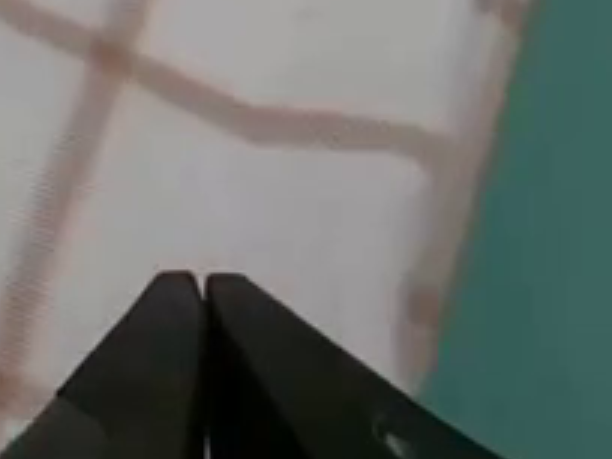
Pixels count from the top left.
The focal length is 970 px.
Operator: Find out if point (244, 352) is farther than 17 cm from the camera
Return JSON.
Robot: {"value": false}
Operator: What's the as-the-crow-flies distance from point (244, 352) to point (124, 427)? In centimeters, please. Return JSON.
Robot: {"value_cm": 1.9}
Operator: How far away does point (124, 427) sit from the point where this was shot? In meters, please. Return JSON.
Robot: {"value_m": 0.070}
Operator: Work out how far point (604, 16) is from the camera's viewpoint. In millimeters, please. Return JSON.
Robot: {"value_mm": 197}
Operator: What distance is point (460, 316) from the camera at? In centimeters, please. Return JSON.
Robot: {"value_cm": 17.2}
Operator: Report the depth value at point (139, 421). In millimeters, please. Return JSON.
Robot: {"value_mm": 71}
